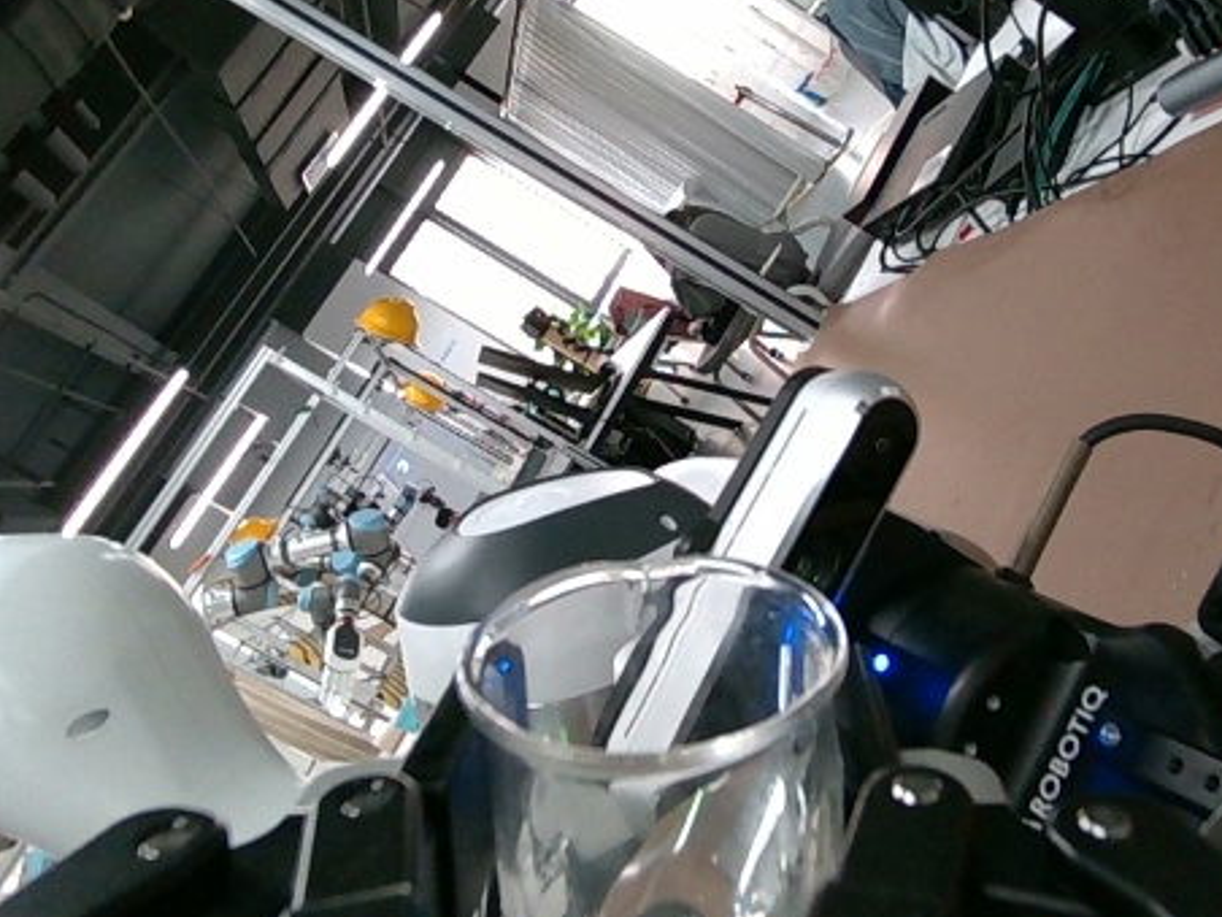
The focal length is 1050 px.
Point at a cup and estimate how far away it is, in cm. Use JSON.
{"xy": [652, 701], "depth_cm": 16.4}
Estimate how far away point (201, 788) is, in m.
0.412
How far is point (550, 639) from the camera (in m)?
0.158
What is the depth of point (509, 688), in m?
0.151
